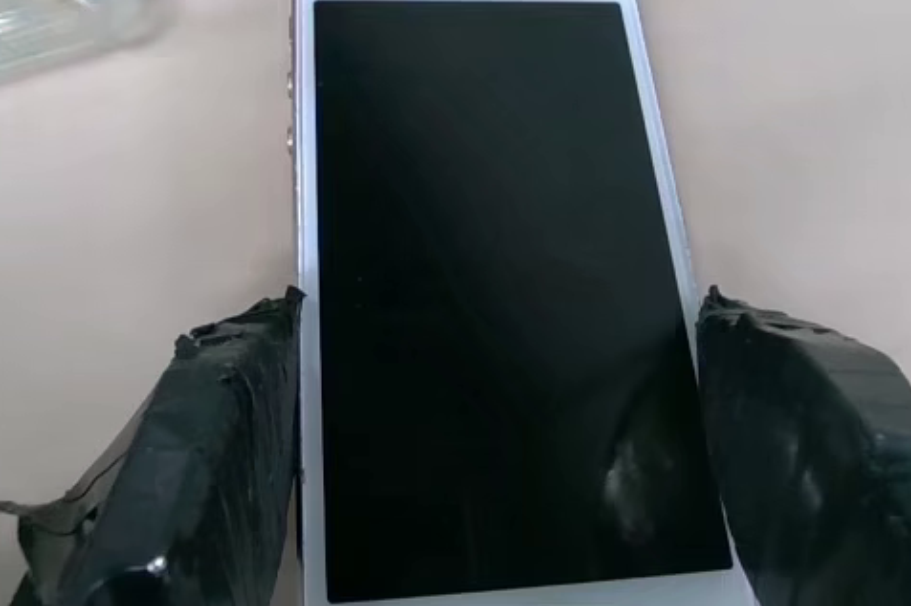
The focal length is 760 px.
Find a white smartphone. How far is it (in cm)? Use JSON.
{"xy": [517, 547], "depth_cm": 9.0}
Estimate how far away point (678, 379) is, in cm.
9.9
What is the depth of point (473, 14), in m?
0.125
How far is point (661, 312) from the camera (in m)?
0.103
